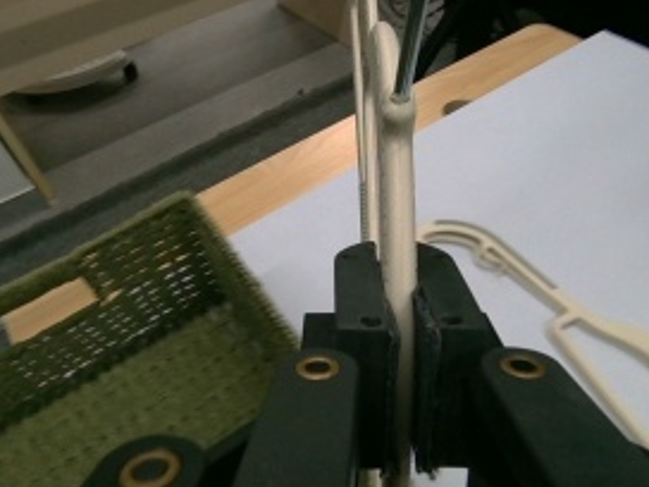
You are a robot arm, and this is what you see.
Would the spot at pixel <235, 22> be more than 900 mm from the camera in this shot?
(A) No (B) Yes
(B)

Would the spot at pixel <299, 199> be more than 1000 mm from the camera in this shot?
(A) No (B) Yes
(A)

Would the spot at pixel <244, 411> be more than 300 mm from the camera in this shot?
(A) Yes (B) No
(A)

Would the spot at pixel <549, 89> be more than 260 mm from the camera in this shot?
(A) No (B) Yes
(B)

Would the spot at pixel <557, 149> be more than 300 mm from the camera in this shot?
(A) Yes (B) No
(A)

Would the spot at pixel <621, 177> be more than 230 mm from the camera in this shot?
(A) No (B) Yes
(B)

